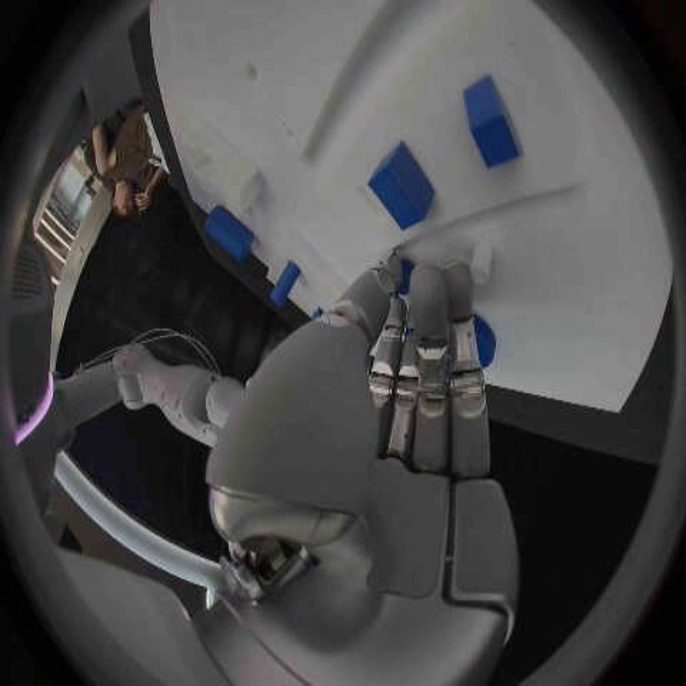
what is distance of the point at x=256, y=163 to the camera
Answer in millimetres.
About 110 mm.

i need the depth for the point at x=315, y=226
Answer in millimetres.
About 140 mm.

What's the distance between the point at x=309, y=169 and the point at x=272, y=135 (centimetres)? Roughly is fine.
About 3 cm.

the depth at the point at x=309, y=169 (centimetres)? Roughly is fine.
About 10 cm.

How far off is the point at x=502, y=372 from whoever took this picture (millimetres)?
About 140 mm.

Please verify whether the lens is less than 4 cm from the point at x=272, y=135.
No.

